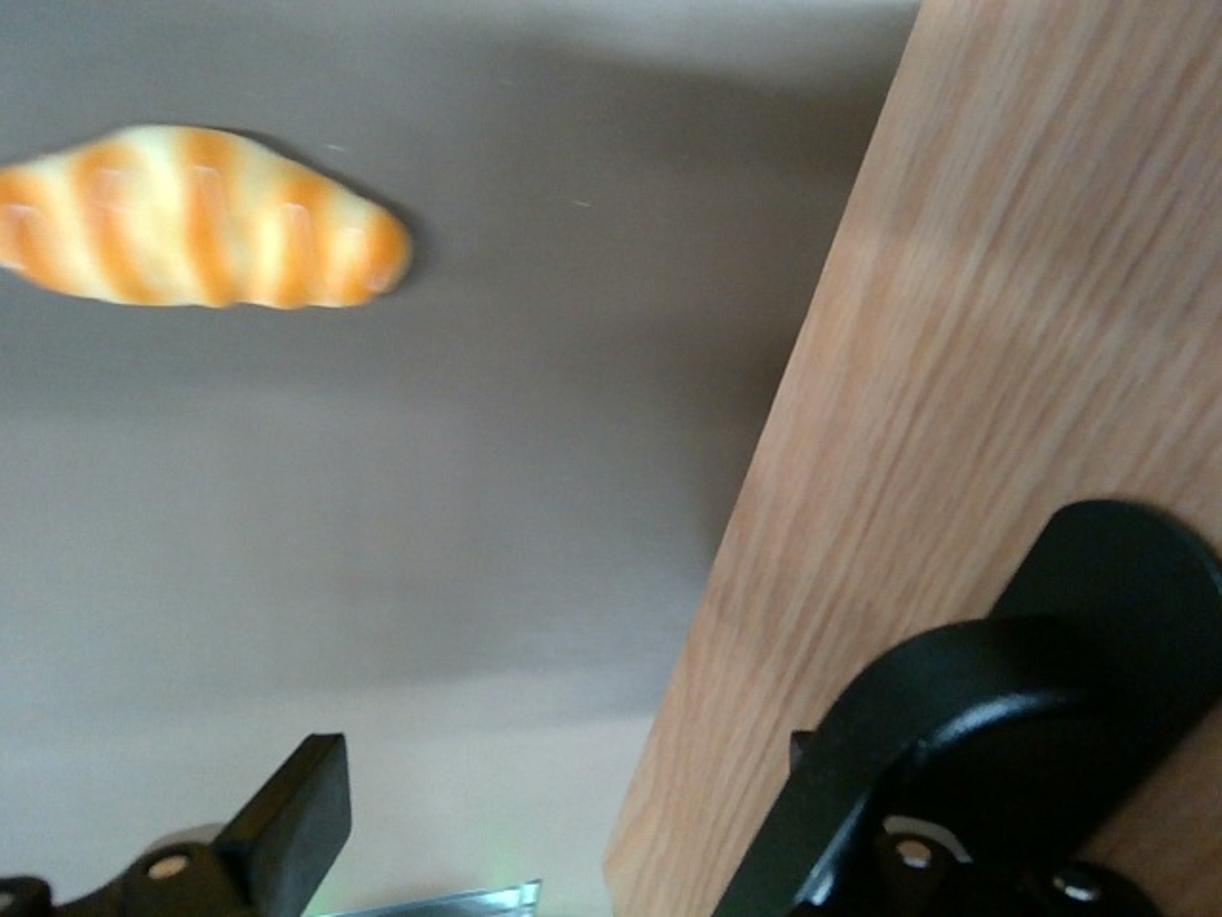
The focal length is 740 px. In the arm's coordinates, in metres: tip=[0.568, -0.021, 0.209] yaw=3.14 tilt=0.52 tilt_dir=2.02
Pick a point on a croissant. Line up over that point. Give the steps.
Croissant: at (146, 214)
Going straight down, the gripper lands at: (469, 318)
Error right in the picture ≈ -0.102 m
Error up in the picture ≈ 0.065 m
Picture right, in the arm's axes = (cos(yaw), sin(yaw)) = (cos(3.14), sin(3.14)) = (-1.000, 0.002)
Picture up, in the arm's axes = (-sin(yaw), cos(yaw)) = (-0.002, -1.000)
Move = error right * picture right + error up * picture up = -0.102 * (-1.000, 0.002) + 0.065 * (-0.002, -1.000) = (0.102, -0.065) m
Target = tip + move = (0.568, -0.021) + (0.102, -0.065) = (0.670, -0.086) m
Length of the move = sqrt(0.102^2 + (-0.065)^2) = 0.121 m
Lined up to begin with (within 0.02 m)? 0.121 >= 0.02, so no
